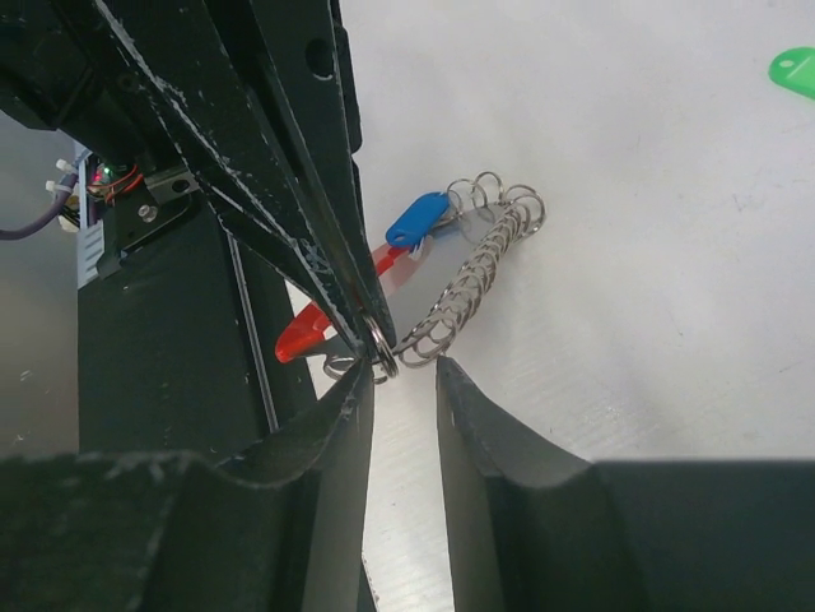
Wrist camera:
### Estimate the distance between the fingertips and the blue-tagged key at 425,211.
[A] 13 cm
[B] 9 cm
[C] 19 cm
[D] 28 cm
[A] 13 cm

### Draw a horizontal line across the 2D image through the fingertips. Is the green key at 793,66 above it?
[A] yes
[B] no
[A] yes

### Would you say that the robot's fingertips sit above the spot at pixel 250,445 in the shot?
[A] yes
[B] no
[A] yes

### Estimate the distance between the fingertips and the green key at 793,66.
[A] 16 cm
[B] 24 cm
[B] 24 cm

